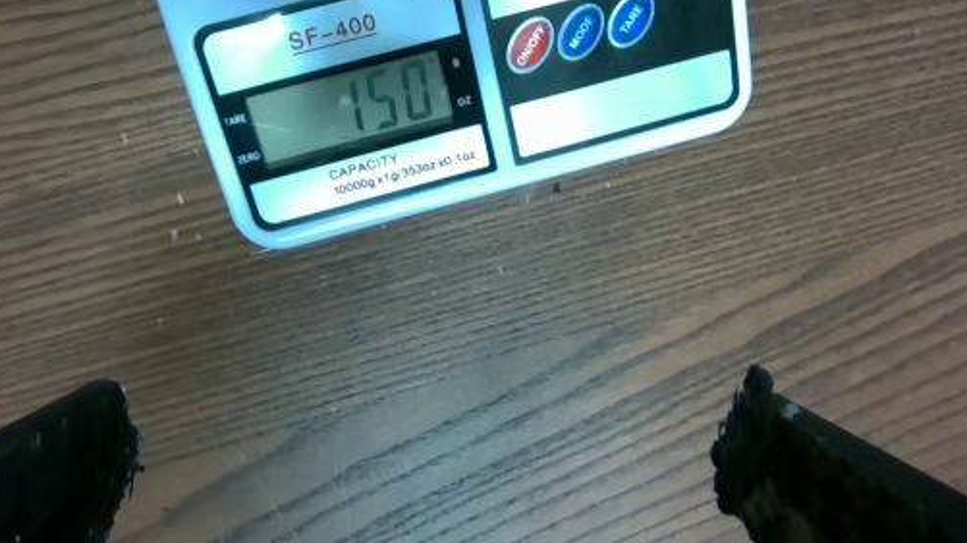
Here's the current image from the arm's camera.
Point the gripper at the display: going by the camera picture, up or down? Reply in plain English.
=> Go up.
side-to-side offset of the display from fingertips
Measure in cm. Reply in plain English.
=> Estimate: 1.5 cm to the left.
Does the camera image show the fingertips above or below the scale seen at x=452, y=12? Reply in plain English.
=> In the camera image, the fingertips are below the scale seen at x=452, y=12.
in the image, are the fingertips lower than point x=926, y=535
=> No.
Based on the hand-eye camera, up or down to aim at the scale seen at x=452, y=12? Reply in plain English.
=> That's a move up.
